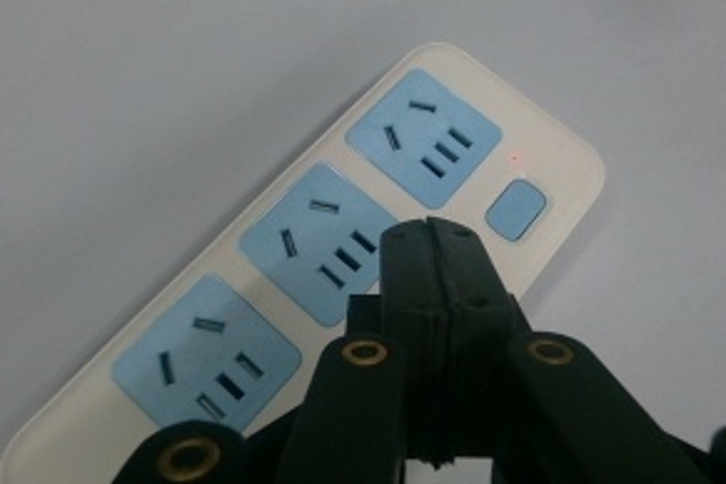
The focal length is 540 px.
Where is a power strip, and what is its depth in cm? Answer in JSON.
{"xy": [345, 268], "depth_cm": 13.9}
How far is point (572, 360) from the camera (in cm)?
7.0
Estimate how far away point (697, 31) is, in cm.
21.0
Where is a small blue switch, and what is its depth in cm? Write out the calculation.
Location: (517, 205)
Endpoints: (499, 195), (532, 222)
Size in pixels = sqrt((532 - 499)^2 + (222 - 195)^2) = 43 px
True size ≈ 1.2 cm
Distance from the camera = focal length * true size / size in pixels = 540 * 1.2 / 43 = 15.1 cm
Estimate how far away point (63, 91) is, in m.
0.184
